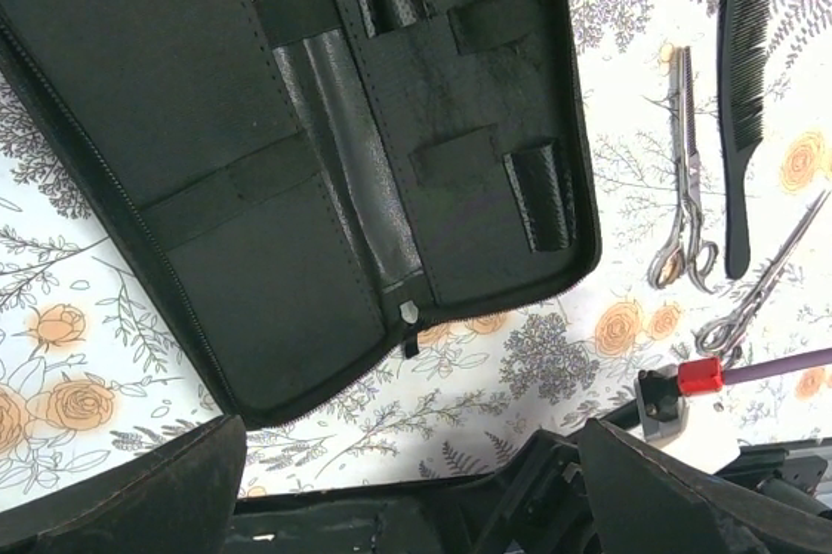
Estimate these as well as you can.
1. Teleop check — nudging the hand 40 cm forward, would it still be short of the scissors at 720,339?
no
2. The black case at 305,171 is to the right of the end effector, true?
no
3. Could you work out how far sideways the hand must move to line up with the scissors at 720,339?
right: 23.0 cm
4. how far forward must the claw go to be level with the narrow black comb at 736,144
25.3 cm
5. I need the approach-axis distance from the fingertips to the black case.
14.3 cm
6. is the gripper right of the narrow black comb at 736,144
no
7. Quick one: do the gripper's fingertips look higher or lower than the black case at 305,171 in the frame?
lower
